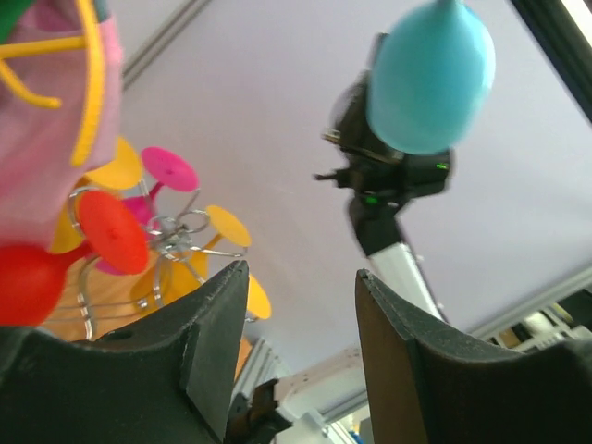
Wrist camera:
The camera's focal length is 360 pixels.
From where this photo was taken, how far away is the spot at 136,159?
Options: 37.3 cm | 77.2 cm
=> 37.3 cm
From this vantage point, how far off is the rack @ 171,236?
Options: 37.8 cm | 9.1 cm | 4.5 cm | 18.6 cm
=> 37.8 cm
Give me the range from the camera to the spot at 405,162.
Options: 11.6 cm | 42.8 cm | 27.7 cm | 17.9 cm
=> 42.8 cm
Depth of the spot at 21,189 from the viewer?
Options: 75.2 cm | 43.8 cm | 129.1 cm | 25.5 cm
=> 25.5 cm
Please estimate how far the rack @ 171,236 lies from the spot at 282,178.
Options: 52.5 cm | 114.3 cm | 77.5 cm | 168.6 cm
=> 52.5 cm
camera to the spot at 132,142 distance pls
Options: 137.2 cm | 205.3 cm | 91.7 cm
=> 91.7 cm
Looking at this photo, what's the depth of the spot at 282,178?
Options: 45.7 cm | 23.7 cm | 169.7 cm | 88.1 cm
=> 88.1 cm
What's the z-distance of the spot at 511,342 from the camera?
Options: 228.3 cm | 110.6 cm | 53.6 cm | 471.2 cm
=> 471.2 cm
